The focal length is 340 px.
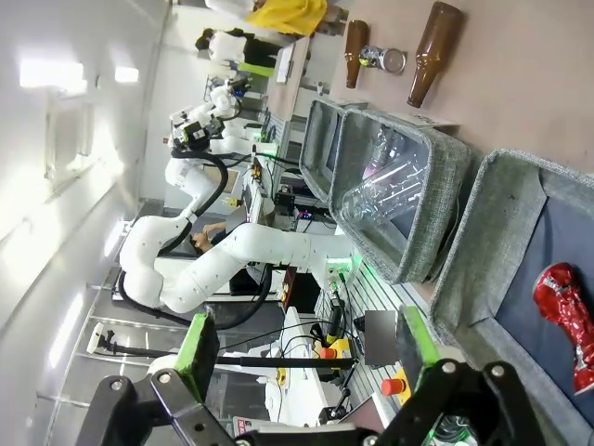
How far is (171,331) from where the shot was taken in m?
3.45

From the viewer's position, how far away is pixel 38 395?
83.13 inches

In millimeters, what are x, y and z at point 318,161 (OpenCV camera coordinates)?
(65, -204, 993)

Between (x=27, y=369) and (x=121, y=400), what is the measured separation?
10.158ft

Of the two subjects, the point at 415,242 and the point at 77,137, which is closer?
the point at 415,242

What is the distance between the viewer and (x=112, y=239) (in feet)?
13.67

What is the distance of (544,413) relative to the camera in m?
0.24

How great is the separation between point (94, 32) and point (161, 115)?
258.2 centimetres

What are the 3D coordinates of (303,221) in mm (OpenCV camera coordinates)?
(53, -62, 2662)

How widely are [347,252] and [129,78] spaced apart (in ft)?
13.32

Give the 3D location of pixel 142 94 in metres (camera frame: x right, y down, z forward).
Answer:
(-2.271, -1.981, 4.313)

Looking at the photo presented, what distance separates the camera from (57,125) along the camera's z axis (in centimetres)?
221.0

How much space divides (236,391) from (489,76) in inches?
125.48

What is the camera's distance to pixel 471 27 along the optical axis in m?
0.42

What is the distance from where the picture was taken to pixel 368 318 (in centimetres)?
77.9

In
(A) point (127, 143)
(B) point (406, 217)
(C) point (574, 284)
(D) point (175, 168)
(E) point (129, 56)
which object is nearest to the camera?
(C) point (574, 284)

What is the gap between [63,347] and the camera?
8.461 feet

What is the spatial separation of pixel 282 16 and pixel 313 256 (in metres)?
1.88

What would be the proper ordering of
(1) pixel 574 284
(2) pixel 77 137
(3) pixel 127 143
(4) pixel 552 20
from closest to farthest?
1. (1) pixel 574 284
2. (4) pixel 552 20
3. (2) pixel 77 137
4. (3) pixel 127 143

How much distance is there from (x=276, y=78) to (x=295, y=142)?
610mm

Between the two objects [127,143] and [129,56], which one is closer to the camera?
[129,56]

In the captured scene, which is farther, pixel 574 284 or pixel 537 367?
pixel 537 367

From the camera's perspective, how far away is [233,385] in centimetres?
296.6
